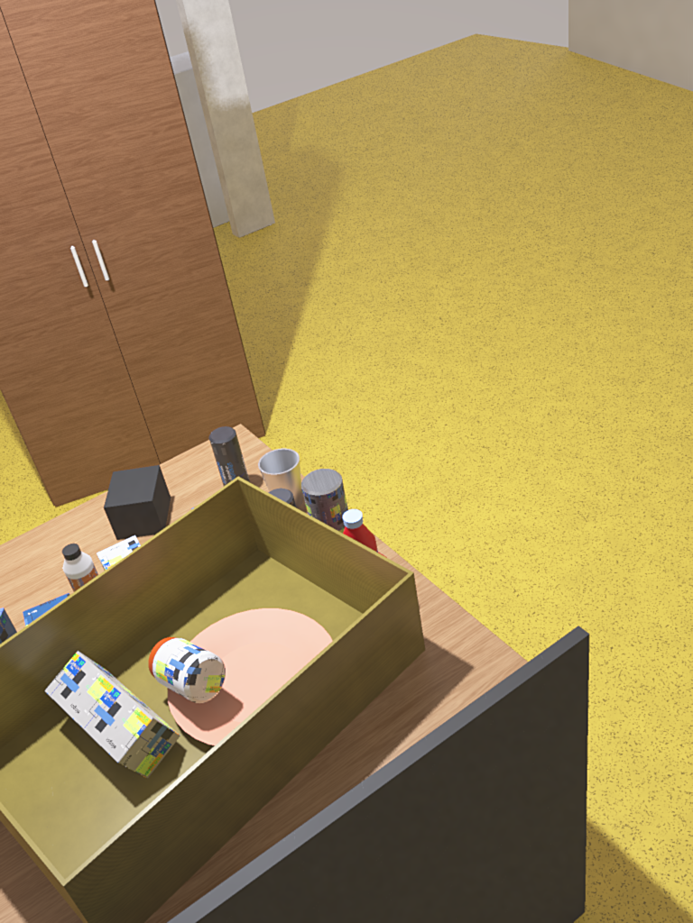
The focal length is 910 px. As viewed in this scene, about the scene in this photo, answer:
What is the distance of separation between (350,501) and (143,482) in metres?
1.044

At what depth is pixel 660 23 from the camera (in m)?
5.126

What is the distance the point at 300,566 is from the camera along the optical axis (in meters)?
1.562

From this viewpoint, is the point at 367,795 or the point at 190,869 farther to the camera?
the point at 190,869

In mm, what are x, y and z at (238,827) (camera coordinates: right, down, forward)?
(-145, 492, 1215)

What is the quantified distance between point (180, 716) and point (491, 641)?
0.488 m

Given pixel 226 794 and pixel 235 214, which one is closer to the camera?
pixel 226 794

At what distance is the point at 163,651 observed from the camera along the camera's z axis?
136.2cm

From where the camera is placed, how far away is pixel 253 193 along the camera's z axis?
4326 millimetres

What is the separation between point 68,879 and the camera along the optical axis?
1015 millimetres

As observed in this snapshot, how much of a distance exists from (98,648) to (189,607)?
0.173m

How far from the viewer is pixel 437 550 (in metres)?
2.475

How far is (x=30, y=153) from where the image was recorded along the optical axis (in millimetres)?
2310

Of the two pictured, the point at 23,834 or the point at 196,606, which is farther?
the point at 196,606

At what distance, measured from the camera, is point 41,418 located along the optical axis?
2.710 metres

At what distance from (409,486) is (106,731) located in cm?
155.2

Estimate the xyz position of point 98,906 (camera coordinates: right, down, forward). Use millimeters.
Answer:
(-291, 523, 1064)

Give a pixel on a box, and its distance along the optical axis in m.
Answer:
(137, 502), 1.688 m
